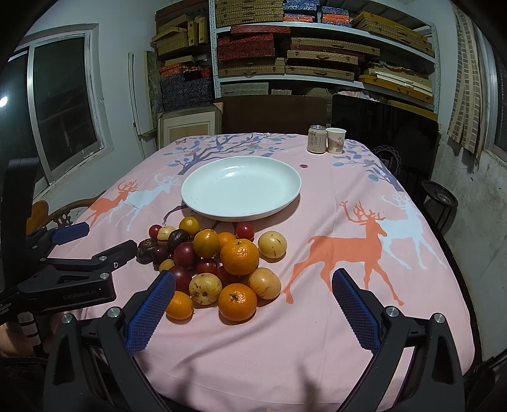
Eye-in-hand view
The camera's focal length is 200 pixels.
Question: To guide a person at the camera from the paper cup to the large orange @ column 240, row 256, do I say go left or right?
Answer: left

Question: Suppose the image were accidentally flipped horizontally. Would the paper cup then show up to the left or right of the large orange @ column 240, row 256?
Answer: left

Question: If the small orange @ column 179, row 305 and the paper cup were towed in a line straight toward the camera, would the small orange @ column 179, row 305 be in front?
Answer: yes

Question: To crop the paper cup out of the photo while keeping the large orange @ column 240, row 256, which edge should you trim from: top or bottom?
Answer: top

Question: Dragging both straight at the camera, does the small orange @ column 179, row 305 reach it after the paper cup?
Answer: no

